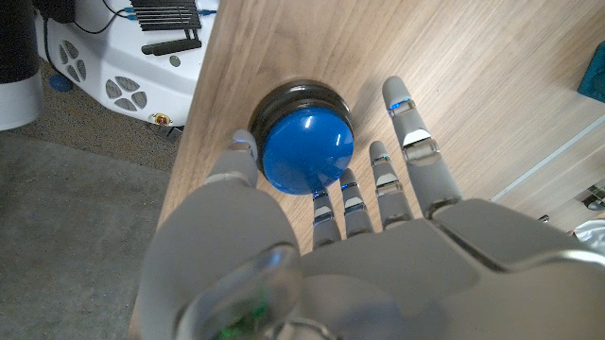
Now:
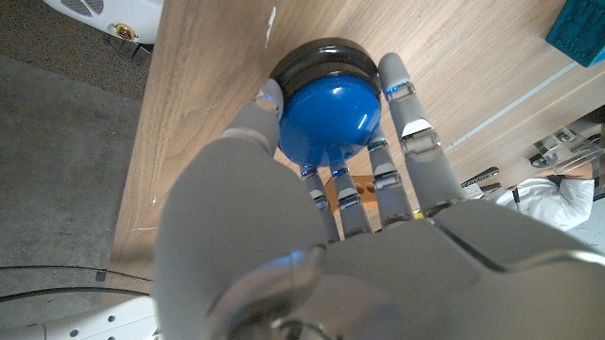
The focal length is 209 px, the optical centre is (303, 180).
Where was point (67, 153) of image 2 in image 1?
[102, 227]
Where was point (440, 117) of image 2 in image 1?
[473, 176]
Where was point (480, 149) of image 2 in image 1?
[524, 201]
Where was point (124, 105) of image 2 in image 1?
[156, 177]
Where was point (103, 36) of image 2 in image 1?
[145, 123]
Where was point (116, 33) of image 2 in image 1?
[155, 121]
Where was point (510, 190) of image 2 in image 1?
[567, 235]
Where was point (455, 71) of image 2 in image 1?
[482, 132]
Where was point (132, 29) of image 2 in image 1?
[168, 116]
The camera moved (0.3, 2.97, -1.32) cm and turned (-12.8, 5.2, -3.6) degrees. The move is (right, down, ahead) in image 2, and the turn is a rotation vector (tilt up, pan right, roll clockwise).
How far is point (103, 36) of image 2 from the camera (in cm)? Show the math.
Match in image 1: (145, 123)
Lens distortion: small, but non-square pixels can throw off triangulation
Depth by eye ≈ 86.5 cm
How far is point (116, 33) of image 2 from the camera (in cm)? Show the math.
Match in image 1: (155, 121)
Lens distortion: small, but non-square pixels can throw off triangulation
Depth by eye ≈ 57.2 cm
